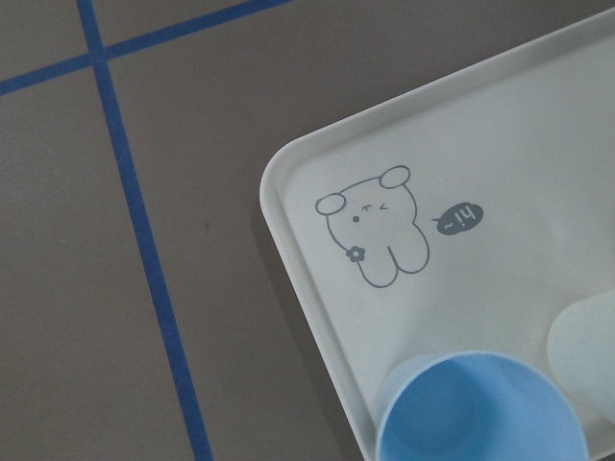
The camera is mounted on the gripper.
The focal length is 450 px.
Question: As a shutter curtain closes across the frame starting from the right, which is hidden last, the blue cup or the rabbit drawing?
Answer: the rabbit drawing

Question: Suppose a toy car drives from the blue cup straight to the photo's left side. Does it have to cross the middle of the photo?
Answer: yes

